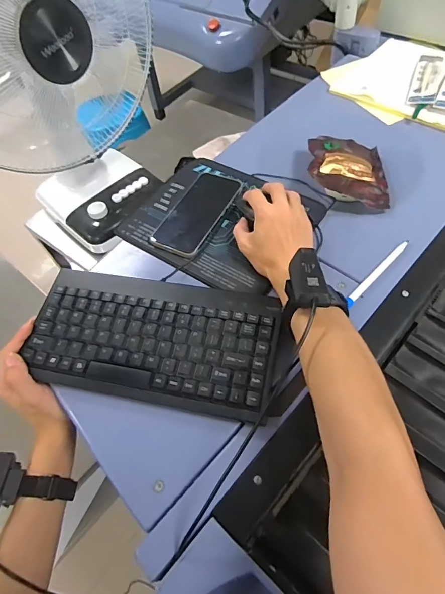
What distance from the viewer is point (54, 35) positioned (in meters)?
0.607

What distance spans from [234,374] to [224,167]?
0.360 meters

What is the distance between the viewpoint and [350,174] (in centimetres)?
54.6

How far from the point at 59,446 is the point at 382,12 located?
0.986 metres

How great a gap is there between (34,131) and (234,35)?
81.7cm

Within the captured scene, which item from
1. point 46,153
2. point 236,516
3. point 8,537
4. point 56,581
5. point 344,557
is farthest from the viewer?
point 46,153

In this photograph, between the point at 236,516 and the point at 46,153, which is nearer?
the point at 236,516

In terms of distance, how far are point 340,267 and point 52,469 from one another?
0.423 meters

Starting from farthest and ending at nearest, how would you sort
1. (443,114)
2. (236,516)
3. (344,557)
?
(443,114) → (236,516) → (344,557)

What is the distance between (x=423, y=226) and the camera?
50.3 cm

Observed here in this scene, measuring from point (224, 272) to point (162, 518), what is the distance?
28.7 centimetres

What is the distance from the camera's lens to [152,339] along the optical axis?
16.55 inches

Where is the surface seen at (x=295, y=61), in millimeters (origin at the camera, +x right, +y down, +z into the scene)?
(428, -1392, 2181)

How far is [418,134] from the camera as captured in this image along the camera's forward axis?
0.610m

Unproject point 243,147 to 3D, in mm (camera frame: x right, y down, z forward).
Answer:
(35, -253, 628)

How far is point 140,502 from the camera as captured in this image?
35.2cm

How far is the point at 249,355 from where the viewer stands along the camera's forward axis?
1.312ft

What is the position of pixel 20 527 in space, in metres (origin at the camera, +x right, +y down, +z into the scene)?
(-0.213, 0.243, 0.388)

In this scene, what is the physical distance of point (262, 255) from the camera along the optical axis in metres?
0.455

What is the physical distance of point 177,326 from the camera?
16.76 inches

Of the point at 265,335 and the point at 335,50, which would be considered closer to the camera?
the point at 265,335

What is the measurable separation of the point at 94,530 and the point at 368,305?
727 millimetres

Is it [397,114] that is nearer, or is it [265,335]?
[265,335]
